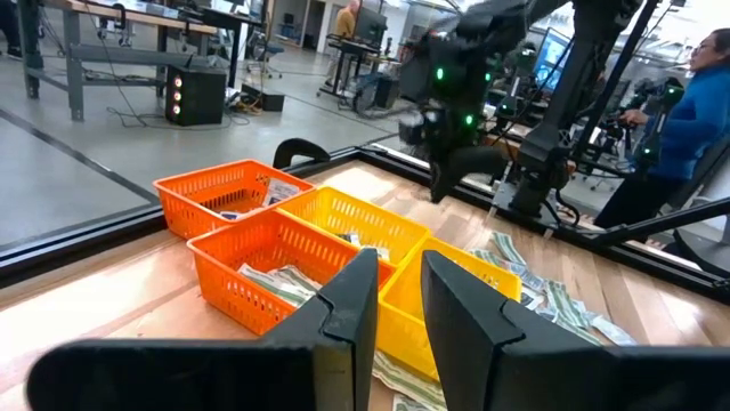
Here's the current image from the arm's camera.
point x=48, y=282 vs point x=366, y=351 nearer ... point x=366, y=351
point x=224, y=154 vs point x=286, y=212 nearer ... point x=286, y=212
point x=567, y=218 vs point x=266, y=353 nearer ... point x=266, y=353
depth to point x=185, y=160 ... 231.1 cm
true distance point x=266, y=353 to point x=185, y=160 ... 256.5 cm
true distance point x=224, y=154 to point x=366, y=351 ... 267.7 cm
